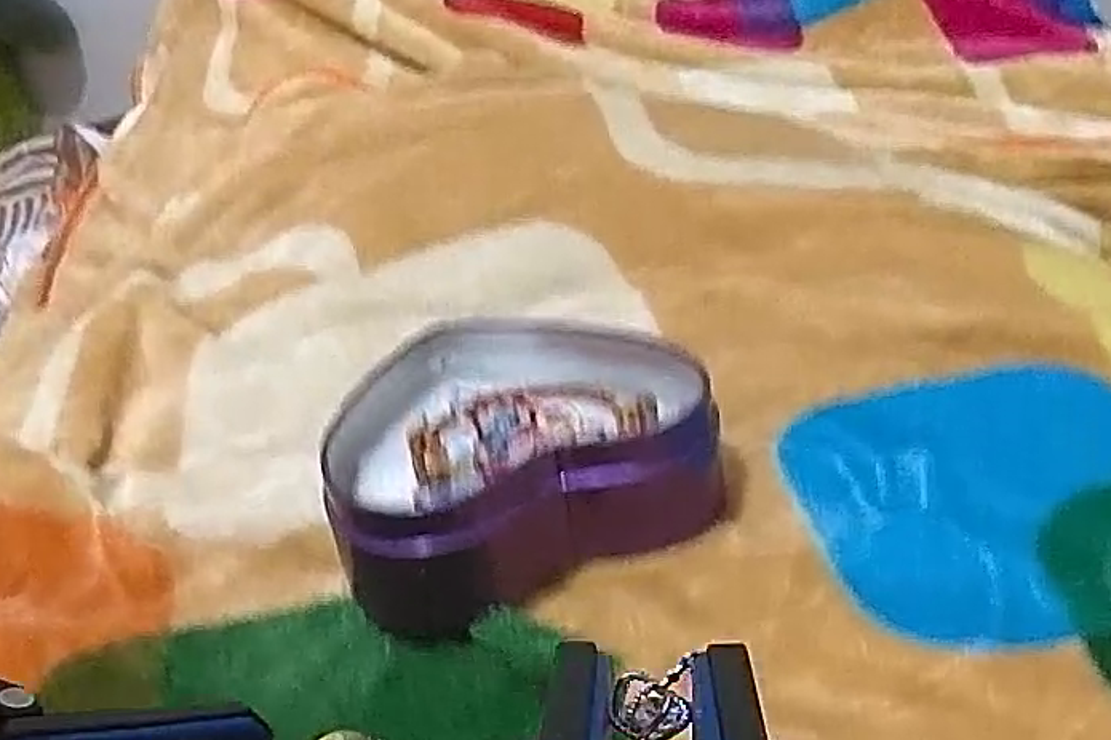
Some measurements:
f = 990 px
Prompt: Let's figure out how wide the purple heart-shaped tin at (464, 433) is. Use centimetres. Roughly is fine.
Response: 10 centimetres

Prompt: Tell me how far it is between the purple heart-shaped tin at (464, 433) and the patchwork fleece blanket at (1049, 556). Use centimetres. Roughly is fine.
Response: 15 centimetres

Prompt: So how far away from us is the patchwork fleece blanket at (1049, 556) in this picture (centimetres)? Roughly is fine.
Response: 22 centimetres

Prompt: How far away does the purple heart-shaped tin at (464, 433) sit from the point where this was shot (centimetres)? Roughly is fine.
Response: 26 centimetres

